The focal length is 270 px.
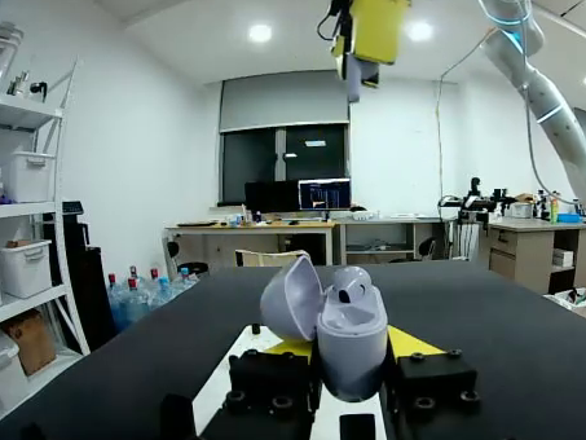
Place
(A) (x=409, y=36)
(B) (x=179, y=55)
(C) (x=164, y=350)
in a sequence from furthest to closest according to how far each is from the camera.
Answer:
1. (B) (x=179, y=55)
2. (A) (x=409, y=36)
3. (C) (x=164, y=350)

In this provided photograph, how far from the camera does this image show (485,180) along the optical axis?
2.311m

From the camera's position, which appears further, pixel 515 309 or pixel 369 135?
pixel 369 135

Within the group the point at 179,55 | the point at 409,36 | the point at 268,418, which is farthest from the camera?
the point at 179,55

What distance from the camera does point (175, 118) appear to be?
2.649 meters

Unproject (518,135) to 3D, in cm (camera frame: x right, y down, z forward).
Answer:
(247.0, -100.9, 218.4)

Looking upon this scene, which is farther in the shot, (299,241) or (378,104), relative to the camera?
(378,104)

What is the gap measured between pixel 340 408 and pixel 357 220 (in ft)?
7.457

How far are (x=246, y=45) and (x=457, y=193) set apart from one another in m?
2.711

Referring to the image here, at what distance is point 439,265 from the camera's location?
1.959 ft

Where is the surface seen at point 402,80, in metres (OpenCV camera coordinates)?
(1.194, -1.637, 2.676)

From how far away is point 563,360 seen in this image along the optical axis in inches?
5.73

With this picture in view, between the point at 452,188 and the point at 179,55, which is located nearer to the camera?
the point at 179,55

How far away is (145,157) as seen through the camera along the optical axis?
2258mm

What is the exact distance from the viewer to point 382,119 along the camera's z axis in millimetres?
2736

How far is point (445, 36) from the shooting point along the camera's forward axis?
70.80 inches

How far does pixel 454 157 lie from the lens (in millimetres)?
2563

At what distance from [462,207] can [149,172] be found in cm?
277.6

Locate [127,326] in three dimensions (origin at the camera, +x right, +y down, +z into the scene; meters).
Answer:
(-1.164, 0.686, 1.499)

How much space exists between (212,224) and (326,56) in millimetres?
2070

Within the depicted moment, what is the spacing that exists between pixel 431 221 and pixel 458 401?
248.2 cm

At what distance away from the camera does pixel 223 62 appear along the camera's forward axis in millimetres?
2573

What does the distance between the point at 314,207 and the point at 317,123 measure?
98.2 cm
